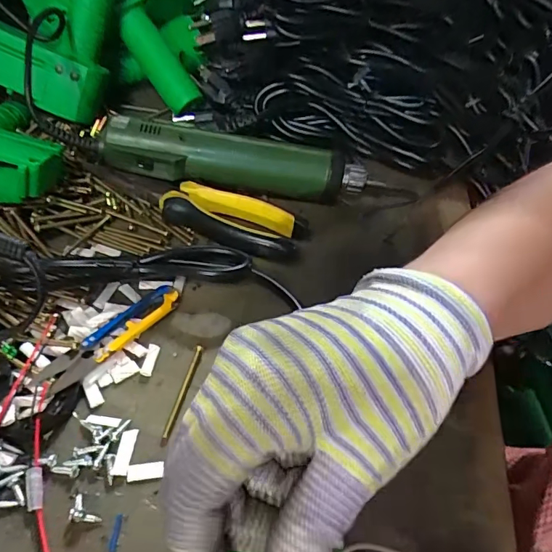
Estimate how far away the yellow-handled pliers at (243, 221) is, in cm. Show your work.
Edges: (160, 199), (299, 249)
Real size across the line of sight ≈ 10.8 cm
Apparent size = √((299 − 160)² + (249 − 199)²) = 148 px
Focal length ≈ 470 px
Depth = focal length × real size / apparent size = 470 × 10.8 / 148 = 34.3 cm
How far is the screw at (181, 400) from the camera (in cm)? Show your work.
Edges: (201, 345), (161, 446)
Real size across the line of sight ≈ 6.1 cm
Apparent size = √((201 − 161)² + (446 − 345)²) = 109 px
Depth = focal length × real size / apparent size = 470 × 6.1 / 109 = 26.3 cm
